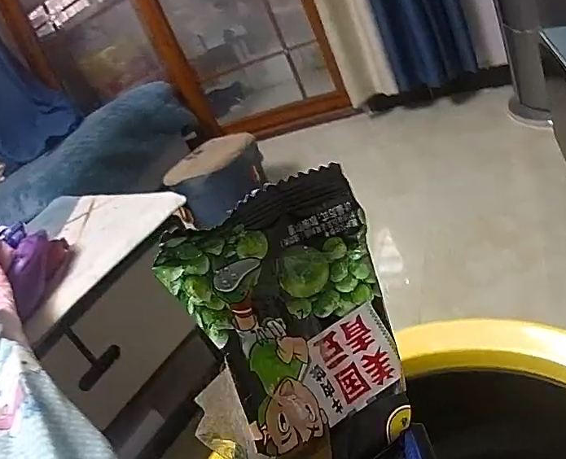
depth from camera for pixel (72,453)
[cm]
23.8 centimetres.
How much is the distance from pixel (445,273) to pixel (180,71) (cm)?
roughly 183.4 centimetres
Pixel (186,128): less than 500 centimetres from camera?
Yes
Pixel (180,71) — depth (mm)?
Somewhere near 2417 millimetres.
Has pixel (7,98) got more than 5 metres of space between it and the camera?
No
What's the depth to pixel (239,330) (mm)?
Close to 98 millimetres.
